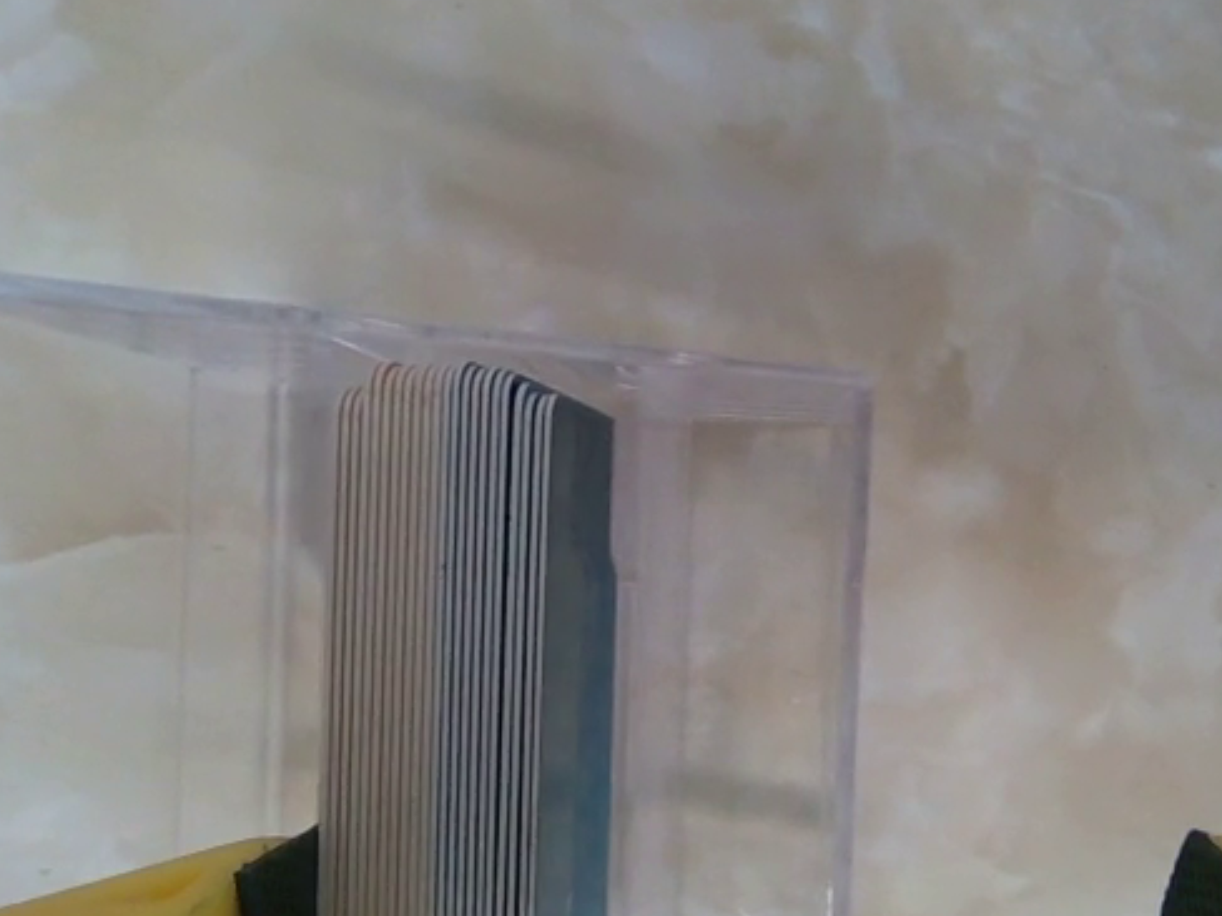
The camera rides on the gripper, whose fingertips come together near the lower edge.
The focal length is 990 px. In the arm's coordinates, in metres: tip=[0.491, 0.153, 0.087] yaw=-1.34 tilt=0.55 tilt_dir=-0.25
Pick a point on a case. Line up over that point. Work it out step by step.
Case: at (136, 440)
Spot straight below the gripper: (622, 737)
Gap right in the picture ≈ -0.073 m
Gap up in the picture ≈ 0.049 m
Picture right, in the arm's axes = (cos(yaw), sin(yaw)) = (cos(-1.34), sin(-1.34)) = (0.229, -0.973)
Picture up, in the arm's axes = (-sin(yaw), cos(yaw)) = (0.973, 0.229)
Move = gap right × picture right + gap up × picture up = -0.073 × (0.229, -0.973) + 0.049 × (0.973, 0.229) = (0.031, 0.082) m
New position = tip + move = (0.491, 0.153) + (0.031, 0.082) = (0.522, 0.235) m
Distance to move = √(0.031² + 0.082²) = 0.088 m
Lined up already (within 0.02 m)? 0.088 ≥ 0.02, so no
